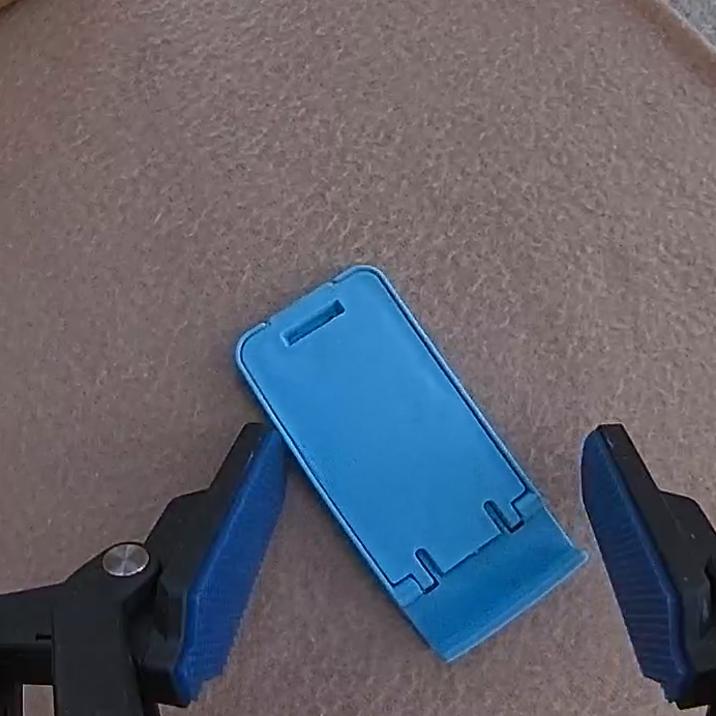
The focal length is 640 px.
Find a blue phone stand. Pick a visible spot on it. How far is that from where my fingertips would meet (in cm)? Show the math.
Where the fingertips would meet: pixel (436, 448), depth ≈ 12.9 cm
Blue phone stand: pixel (398, 454), depth ≈ 12.1 cm
Ahead = object depth − fingertip depth = 12.1 − 12.9 = -0.8 cm
Right of the fingertips ≈ -0.7 cm
Down from the fingertips ≈ -0.1 cm
Straight-line distance = √(ahead² + right² + down²) = √((-0.8)² + (-0.7)² + (-0.1)²) = 1.1 cm
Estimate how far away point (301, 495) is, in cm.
12.2
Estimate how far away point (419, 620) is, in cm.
11.2
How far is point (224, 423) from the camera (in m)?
0.125
